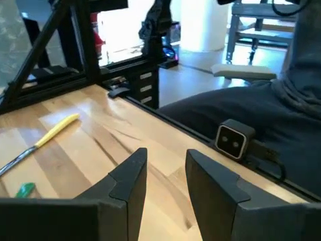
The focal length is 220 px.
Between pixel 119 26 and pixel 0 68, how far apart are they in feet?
4.986

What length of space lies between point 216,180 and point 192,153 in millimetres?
28

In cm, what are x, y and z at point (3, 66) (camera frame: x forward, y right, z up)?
(192.1, -147.0, 50.4)

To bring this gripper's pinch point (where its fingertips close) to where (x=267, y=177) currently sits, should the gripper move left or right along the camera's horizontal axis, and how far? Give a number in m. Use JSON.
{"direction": "right", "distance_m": 0.148}

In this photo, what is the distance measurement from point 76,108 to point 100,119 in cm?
8.2

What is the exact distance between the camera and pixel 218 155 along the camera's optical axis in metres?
0.351

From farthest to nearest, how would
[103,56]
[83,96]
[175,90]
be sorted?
[103,56], [175,90], [83,96]

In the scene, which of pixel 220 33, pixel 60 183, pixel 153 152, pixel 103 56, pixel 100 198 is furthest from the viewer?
pixel 220 33

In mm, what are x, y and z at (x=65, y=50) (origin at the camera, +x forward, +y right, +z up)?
(917, -415, 304)

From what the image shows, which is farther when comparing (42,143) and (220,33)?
(220,33)

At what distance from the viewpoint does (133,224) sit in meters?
0.066

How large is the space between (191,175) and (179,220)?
185 mm

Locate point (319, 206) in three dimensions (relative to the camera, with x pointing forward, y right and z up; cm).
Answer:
(3.7, 2.6, -1.4)

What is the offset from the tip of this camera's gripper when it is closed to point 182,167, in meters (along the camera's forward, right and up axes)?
(0.220, 0.029, -0.050)

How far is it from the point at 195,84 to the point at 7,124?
2170 millimetres

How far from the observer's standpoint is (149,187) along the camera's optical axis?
0.978 feet

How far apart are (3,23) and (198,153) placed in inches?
92.99

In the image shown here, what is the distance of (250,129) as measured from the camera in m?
0.319

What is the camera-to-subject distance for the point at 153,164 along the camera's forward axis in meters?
0.334

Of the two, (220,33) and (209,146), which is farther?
(220,33)

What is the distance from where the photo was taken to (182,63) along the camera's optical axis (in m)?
3.055

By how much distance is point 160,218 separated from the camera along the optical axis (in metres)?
0.257

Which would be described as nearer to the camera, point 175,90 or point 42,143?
point 42,143

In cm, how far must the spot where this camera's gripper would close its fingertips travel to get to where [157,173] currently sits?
21.8

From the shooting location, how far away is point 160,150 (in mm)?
363

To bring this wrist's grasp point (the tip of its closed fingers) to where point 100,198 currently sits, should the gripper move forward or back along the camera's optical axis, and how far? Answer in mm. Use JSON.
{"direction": "back", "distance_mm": 51}

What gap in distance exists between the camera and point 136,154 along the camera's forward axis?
0.095 metres
